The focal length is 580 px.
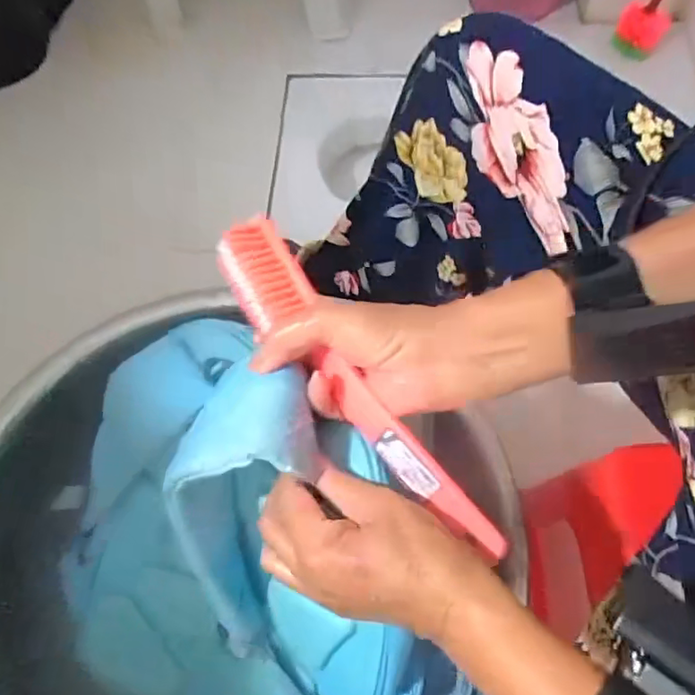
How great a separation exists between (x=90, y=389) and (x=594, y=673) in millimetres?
552

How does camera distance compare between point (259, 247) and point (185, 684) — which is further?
point (185, 684)

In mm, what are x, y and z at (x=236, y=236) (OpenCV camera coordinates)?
(-69, -68, 362)

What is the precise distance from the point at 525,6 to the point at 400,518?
1322 mm

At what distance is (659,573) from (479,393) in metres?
0.213

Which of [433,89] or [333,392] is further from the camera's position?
[433,89]

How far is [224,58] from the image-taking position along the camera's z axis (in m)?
1.614

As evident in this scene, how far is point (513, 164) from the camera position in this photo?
0.444 meters

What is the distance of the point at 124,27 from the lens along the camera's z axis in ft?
4.473

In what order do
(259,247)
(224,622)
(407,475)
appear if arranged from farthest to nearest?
(224,622)
(259,247)
(407,475)

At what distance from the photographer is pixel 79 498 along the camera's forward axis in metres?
0.607

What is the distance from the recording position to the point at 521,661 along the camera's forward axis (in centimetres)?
24.1

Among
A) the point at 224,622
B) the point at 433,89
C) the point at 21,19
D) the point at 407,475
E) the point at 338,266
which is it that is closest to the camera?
the point at 407,475

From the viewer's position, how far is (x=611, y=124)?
1.346ft

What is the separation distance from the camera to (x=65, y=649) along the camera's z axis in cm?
54.1

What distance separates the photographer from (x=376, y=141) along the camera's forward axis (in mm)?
1094

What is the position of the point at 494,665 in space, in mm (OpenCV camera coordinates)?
(64, 139, 245)

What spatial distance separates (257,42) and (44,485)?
1.387m

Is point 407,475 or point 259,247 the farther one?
point 259,247

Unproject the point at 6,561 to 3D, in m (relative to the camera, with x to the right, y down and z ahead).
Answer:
(-0.337, 0.212, 0.558)

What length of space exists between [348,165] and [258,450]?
3.028ft

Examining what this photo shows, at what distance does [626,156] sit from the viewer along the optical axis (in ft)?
1.328

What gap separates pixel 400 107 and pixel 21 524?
55.1 cm
